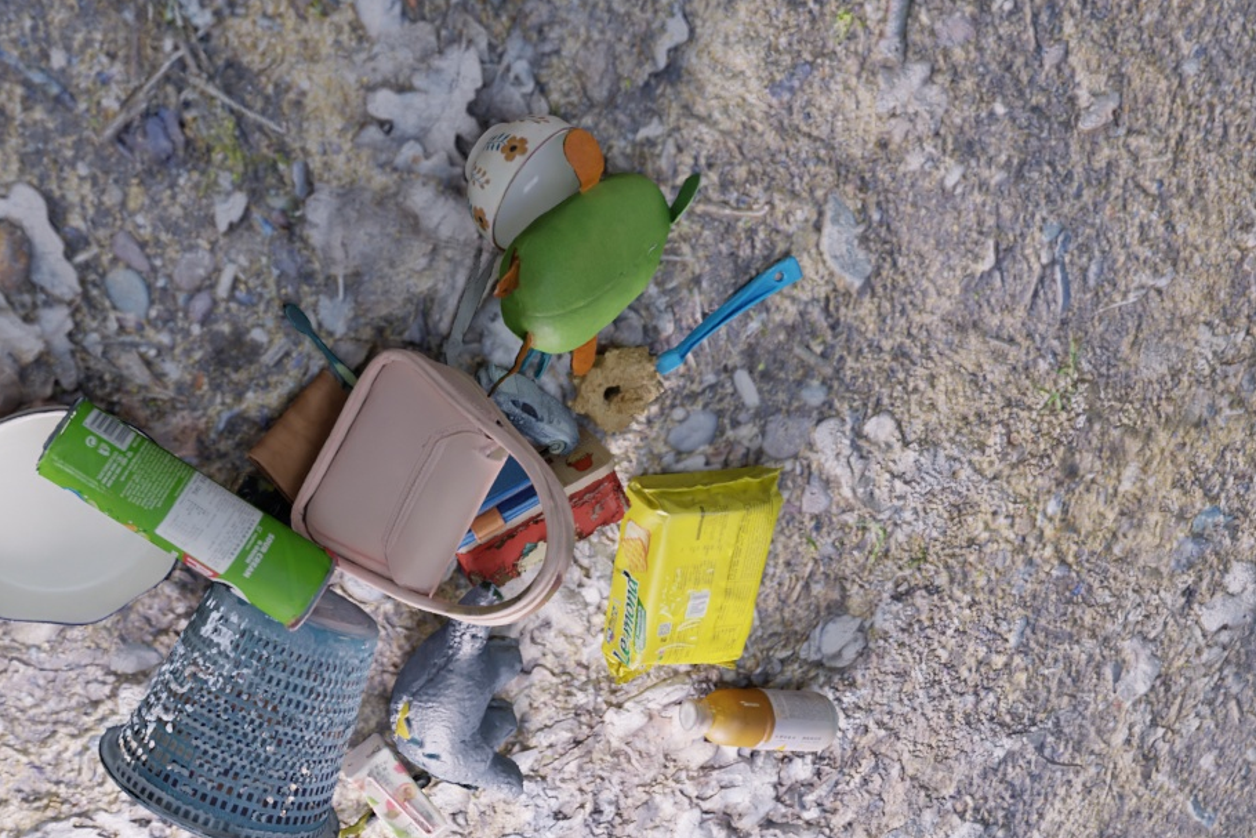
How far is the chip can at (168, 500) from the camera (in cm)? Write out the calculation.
Edge pixels: (53, 431), (319, 596)
Physical size parallel to the image plane: about 24.3 cm
Size in pixels = sqrt((319 - 53)^2 + (596 - 431)^2) = 313 px
Focal length: about 1270 px
Distance from the camera = focal length * physical size / size in pixels = 1270 * 24.3 / 313 = 98.6 cm
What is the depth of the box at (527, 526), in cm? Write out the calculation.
Edge pixels: (468, 578), (614, 458)
Physical size parallel to the image plane: about 17.6 cm
Size in pixels = sqrt((614 - 468)^2 + (578 - 458)^2) = 189 px
Distance from the camera = focal length * physical size / size in pixels = 1270 * 17.6 / 189 = 118.3 cm
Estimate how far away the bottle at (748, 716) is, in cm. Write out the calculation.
Edge pixels: (677, 715), (838, 722)
Physical size parallel to the image plane: about 18.1 cm
Size in pixels = sqrt((838 - 677)^2 + (722 - 715)^2) = 161 px
Distance from the camera = focal length * physical size / size in pixels = 1270 * 18.1 / 161 = 142.8 cm
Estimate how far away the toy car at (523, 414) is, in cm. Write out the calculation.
Edge pixels: (485, 364), (574, 449)
Physical size parallel to the image plane: about 11.0 cm
Size in pixels = sqrt((574 - 485)^2 + (449 - 364)^2) = 123 px
Distance from the camera = focal length * physical size / size in pixels = 1270 * 11.0 / 123 = 113.6 cm
